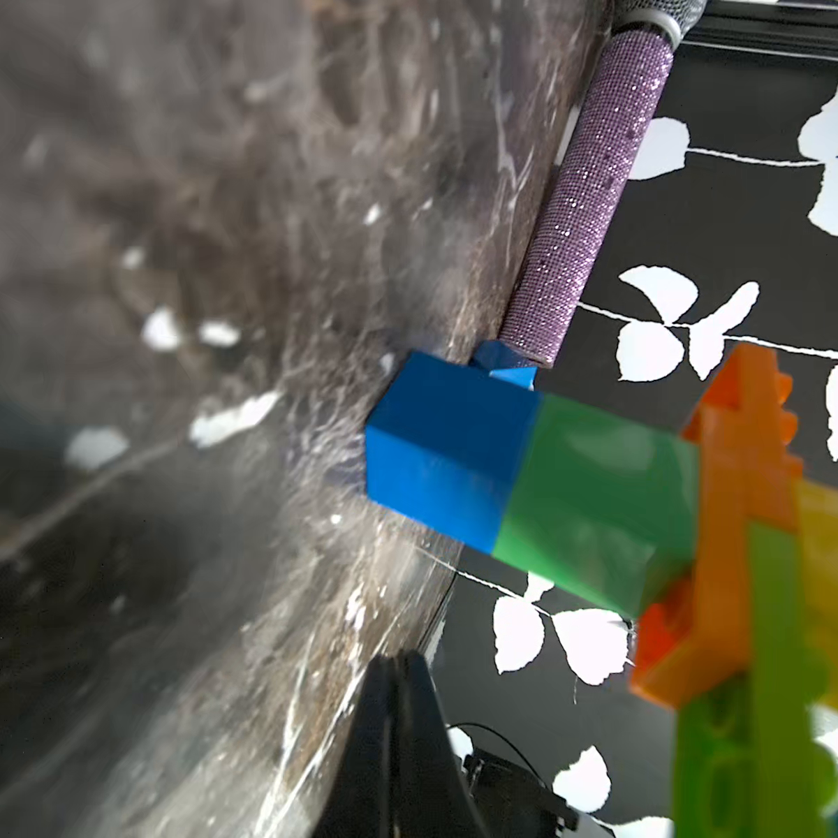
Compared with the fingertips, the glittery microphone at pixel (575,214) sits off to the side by 11.0 cm right.
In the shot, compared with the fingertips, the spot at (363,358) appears higher.
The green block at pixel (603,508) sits 5.7 cm from the gripper's fingertips.
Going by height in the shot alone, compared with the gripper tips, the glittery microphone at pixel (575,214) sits higher.
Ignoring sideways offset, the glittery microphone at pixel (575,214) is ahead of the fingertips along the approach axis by 23.1 cm.
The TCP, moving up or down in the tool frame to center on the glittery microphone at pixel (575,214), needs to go 5.8 cm up.
